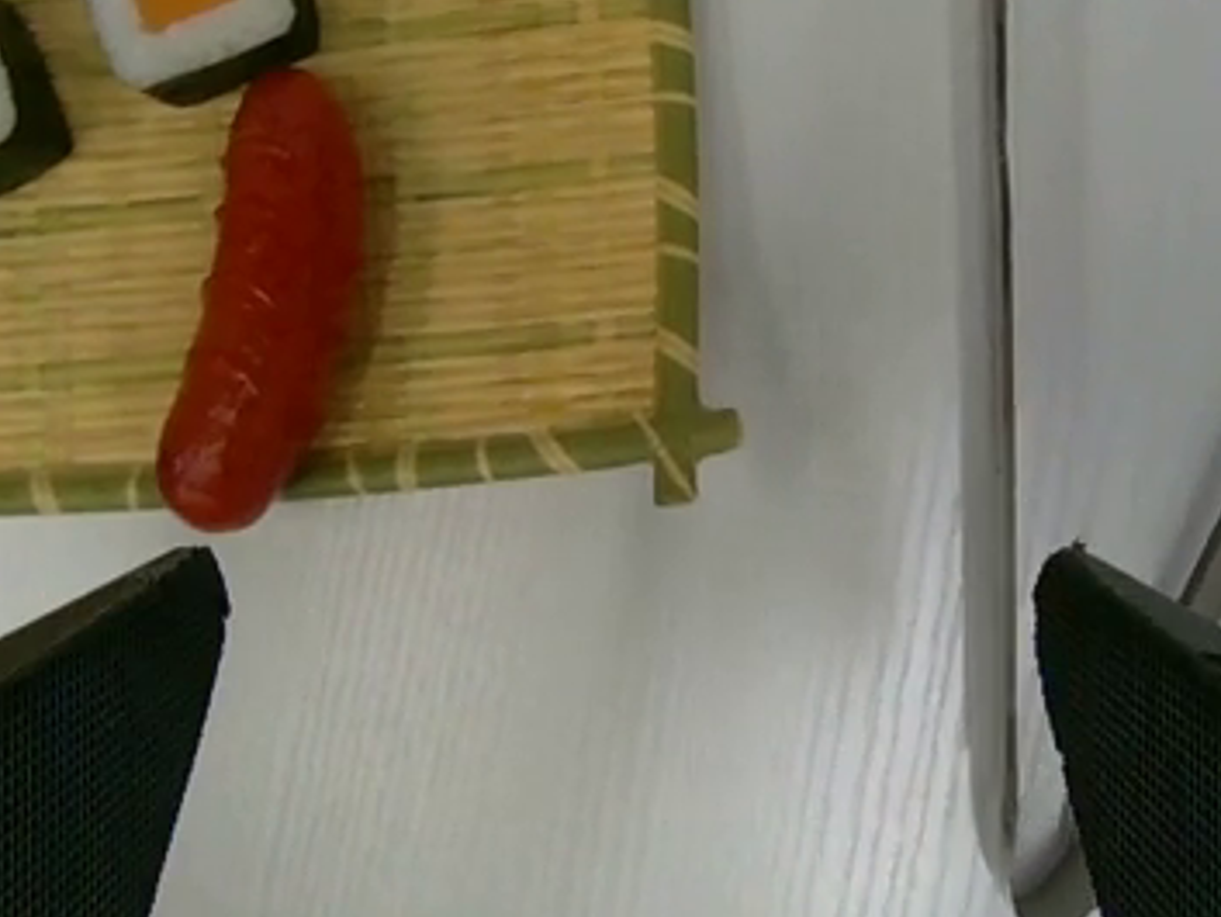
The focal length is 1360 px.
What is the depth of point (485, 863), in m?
0.292
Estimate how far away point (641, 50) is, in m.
0.283
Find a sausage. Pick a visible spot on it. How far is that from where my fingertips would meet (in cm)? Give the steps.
Where the fingertips would meet: pixel (619, 573), depth: about 14.9 cm
Sausage: pixel (281, 292), depth: about 26.3 cm
Forward = object depth - fingertip depth = 26.3 - 14.9 = 11.4 cm
Right of the fingertips: about -6.8 cm
Down from the fingertips: about -3.9 cm
Straight-line distance = sqrt(forward^2 + right^2 + down^2) = sqrt(11.4^2 + (-6.8)^2 + (-3.9)^2) = 13.8 cm
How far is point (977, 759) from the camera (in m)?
0.285
